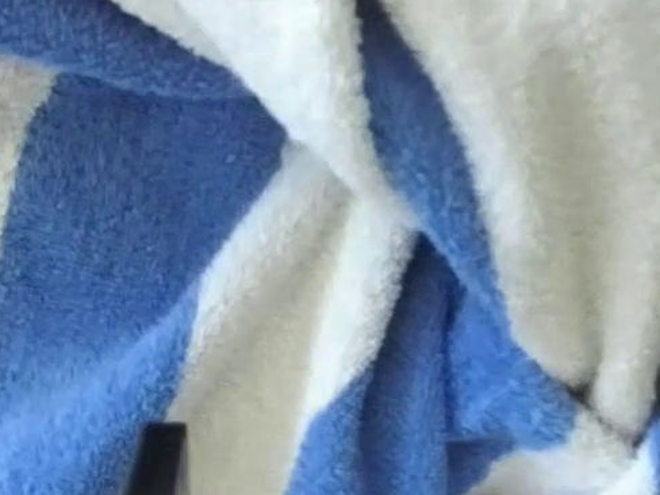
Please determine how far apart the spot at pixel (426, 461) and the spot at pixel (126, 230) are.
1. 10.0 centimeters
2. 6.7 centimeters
1
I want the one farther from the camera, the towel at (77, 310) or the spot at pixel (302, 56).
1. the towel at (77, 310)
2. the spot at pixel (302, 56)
1
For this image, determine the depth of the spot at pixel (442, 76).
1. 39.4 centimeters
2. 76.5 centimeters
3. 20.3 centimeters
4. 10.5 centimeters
3
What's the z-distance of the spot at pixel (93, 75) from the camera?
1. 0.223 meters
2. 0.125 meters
1
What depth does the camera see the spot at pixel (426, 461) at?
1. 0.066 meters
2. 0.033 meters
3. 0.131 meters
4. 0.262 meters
4
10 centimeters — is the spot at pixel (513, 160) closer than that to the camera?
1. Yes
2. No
2
